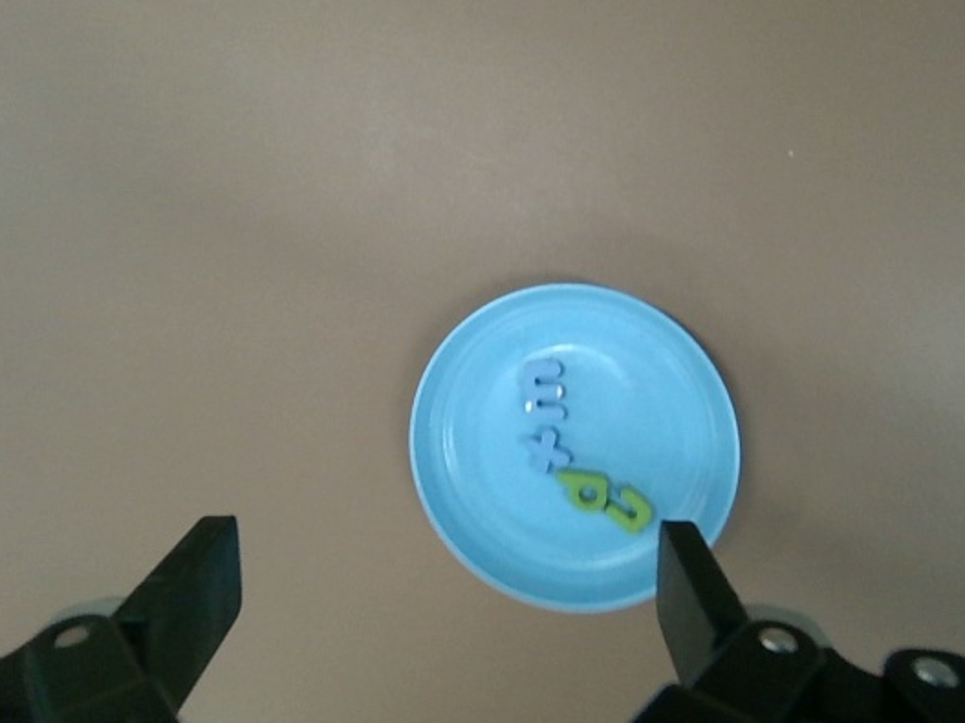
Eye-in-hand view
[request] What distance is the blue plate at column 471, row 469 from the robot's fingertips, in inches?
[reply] 11.8
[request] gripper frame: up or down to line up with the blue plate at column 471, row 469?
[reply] down
